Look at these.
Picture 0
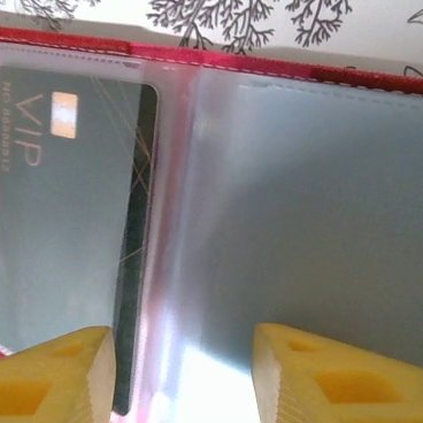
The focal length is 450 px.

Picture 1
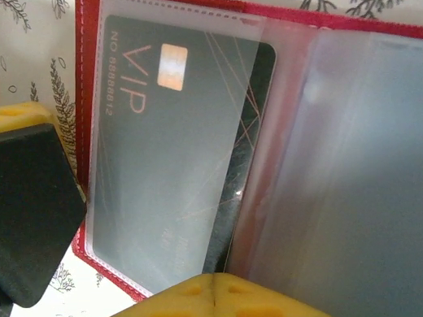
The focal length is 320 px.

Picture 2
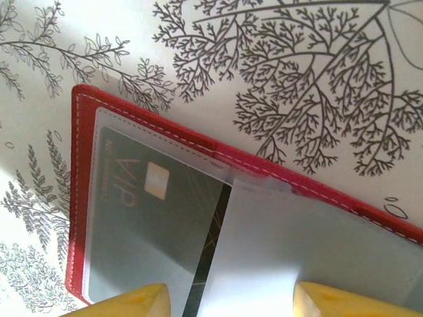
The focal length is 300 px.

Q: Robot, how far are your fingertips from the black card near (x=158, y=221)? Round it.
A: 4 cm
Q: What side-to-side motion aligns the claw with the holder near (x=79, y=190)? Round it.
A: 6 cm left
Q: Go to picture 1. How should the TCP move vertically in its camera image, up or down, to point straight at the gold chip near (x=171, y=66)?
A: Up
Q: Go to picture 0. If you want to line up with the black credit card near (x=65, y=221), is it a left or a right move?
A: Left
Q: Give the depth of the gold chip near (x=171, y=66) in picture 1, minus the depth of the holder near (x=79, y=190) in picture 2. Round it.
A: -4 cm
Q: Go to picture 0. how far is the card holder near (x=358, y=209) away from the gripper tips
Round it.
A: 4 cm
